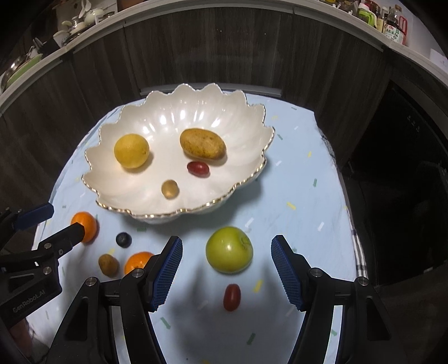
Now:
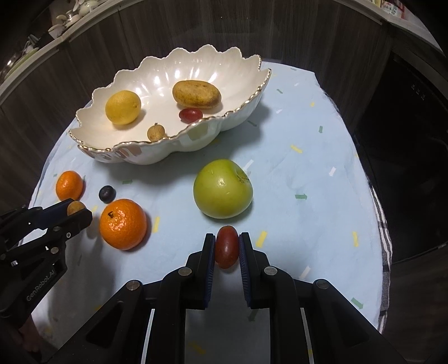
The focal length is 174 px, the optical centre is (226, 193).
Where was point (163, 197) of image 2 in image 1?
hidden
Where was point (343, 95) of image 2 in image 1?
[339, 124]
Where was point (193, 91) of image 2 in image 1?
[200, 144]
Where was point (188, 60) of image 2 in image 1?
[193, 100]
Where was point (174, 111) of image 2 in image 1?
[182, 160]
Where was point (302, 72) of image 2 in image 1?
[302, 113]
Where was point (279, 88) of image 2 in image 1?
[280, 133]
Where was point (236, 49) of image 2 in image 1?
[240, 93]
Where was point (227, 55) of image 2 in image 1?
[231, 99]
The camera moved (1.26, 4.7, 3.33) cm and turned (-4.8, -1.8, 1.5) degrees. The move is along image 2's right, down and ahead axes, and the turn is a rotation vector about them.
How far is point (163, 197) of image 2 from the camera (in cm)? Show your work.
In image 1: hidden, so can't triangulate
Depth ≈ 16.7 cm
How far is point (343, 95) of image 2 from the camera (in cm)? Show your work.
In image 1: (339, 124)
Lens distortion: too large to triangulate
Depth ≈ 50.2 cm
